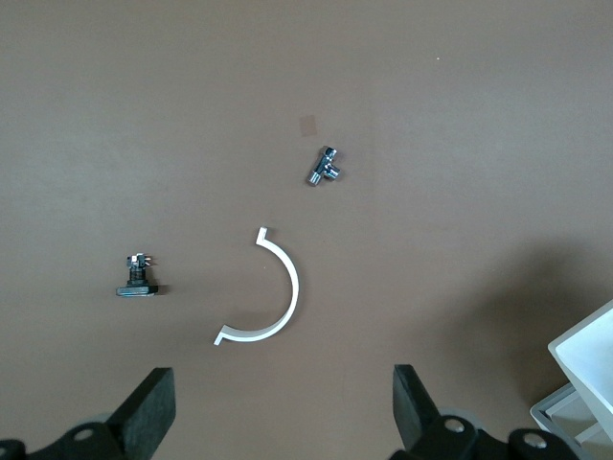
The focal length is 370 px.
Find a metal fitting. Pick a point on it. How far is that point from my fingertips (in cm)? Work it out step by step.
Where the fingertips would meet: pixel (286, 374), depth ~ 16.4 cm
Metal fitting: pixel (324, 168), depth ~ 54.7 cm
Forward = object depth - fingertip depth = 54.7 - 16.4 = 38.3 cm
Right of the fingertips ~ 3.2 cm
Down from the fingertips ~ -15.9 cm
Distance = sqrt(forward**2 + right**2 + down**2) = sqrt(38.3**2 + 3.2**2 + (-15.9)**2) = 41.6 cm
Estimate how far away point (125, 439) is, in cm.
11.3
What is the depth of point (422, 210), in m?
0.563
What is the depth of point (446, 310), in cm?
57.5
